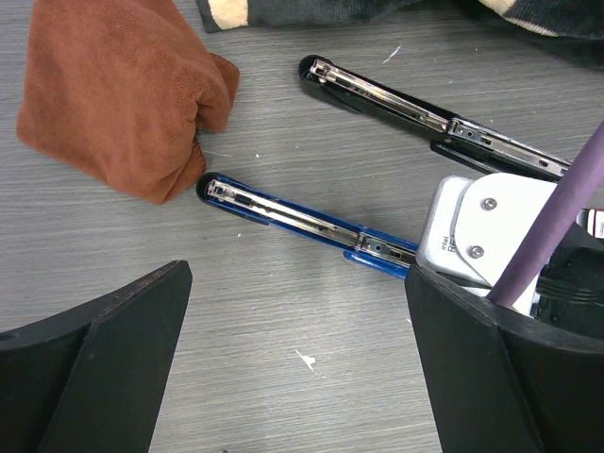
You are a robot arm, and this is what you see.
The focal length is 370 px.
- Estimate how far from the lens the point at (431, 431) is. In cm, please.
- Roughly 33.4cm.
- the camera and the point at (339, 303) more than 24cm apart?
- Yep
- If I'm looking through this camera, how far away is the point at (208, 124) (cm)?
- The point at (208, 124) sits about 29.0cm away.
